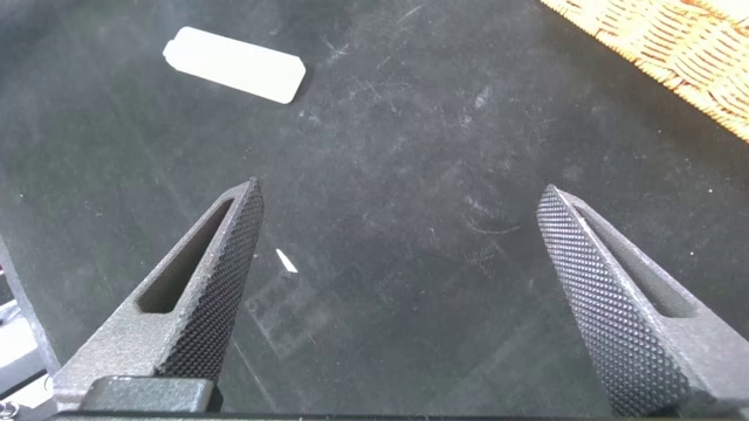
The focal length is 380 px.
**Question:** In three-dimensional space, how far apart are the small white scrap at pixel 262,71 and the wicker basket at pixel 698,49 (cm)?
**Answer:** approximately 29.6 cm

